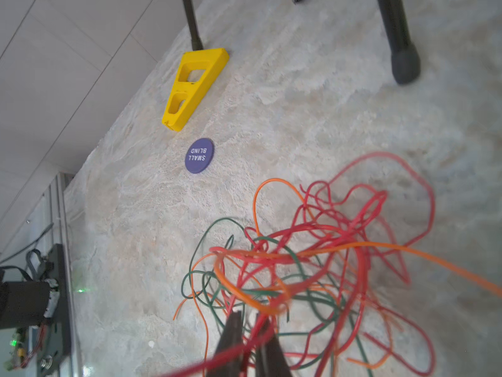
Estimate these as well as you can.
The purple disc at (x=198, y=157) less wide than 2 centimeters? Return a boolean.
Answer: false
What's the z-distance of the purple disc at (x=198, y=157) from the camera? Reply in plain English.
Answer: From where the picture was taken, the purple disc at (x=198, y=157) is about 29.0 centimeters away.
